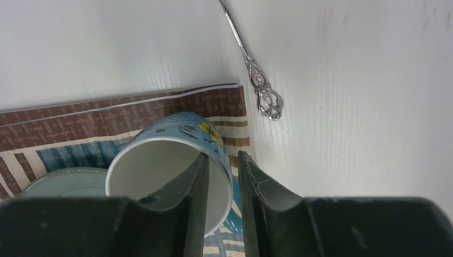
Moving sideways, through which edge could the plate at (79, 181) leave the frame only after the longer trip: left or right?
right
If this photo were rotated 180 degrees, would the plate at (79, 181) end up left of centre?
no
